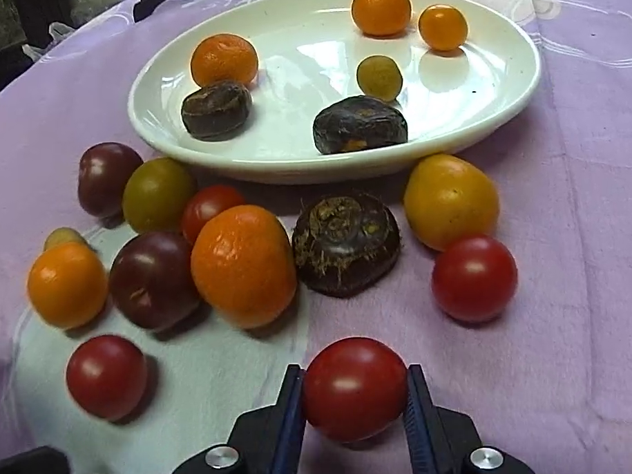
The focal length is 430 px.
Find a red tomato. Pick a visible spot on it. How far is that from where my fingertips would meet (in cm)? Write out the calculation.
Where the fingertips would meet: pixel (358, 387), depth ~ 12.9 cm
Red tomato: pixel (354, 387), depth ~ 10.8 cm
Ahead = object depth - fingertip depth = 10.8 - 12.9 = -2.1 cm
Right of the fingertips ~ -0.1 cm
Down from the fingertips ~ -0.6 cm
Total distance = sqrt(ahead**2 + right**2 + down**2) = sqrt((-2.1)**2 + (-0.1)**2 + (-0.6)**2) = 2.2 cm
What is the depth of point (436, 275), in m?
0.145
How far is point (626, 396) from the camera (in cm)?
12.1
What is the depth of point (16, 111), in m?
0.335
